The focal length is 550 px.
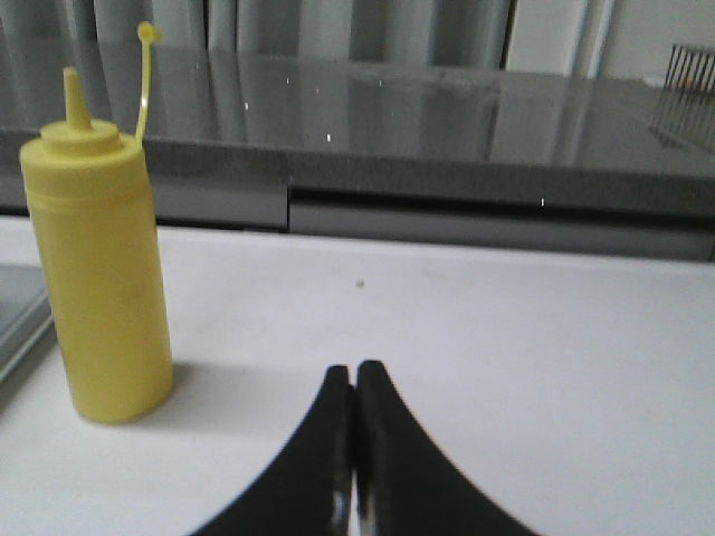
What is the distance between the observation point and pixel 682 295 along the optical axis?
52.8 cm

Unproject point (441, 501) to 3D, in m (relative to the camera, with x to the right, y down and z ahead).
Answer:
(0.011, 0.030, 0.067)

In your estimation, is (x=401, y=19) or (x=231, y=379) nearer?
(x=231, y=379)

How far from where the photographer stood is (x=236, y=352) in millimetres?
417

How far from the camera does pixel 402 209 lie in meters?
0.60

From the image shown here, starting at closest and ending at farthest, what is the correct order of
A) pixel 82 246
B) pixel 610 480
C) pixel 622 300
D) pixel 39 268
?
pixel 82 246 → pixel 610 480 → pixel 39 268 → pixel 622 300

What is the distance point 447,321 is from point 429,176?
160 millimetres

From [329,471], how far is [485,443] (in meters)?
0.30

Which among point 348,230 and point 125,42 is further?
point 125,42

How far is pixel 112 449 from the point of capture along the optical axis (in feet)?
1.07

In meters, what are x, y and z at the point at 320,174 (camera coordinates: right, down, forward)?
(-0.035, -0.082, 0.559)

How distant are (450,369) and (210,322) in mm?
195

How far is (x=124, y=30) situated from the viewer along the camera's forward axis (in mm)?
1115

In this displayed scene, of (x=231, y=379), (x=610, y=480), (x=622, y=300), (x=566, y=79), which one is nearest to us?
(x=610, y=480)

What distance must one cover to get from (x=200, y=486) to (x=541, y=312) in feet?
1.04

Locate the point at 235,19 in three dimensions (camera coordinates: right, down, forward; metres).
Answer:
(-0.235, -0.465, 1.094)

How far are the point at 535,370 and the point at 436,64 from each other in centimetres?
86.1

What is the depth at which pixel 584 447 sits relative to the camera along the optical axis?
0.35m

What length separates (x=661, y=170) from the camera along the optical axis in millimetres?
555

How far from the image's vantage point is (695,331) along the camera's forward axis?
1.559 feet

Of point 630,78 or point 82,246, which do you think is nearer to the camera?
point 82,246

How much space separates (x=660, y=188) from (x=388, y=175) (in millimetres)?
270

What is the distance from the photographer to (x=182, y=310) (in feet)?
1.51
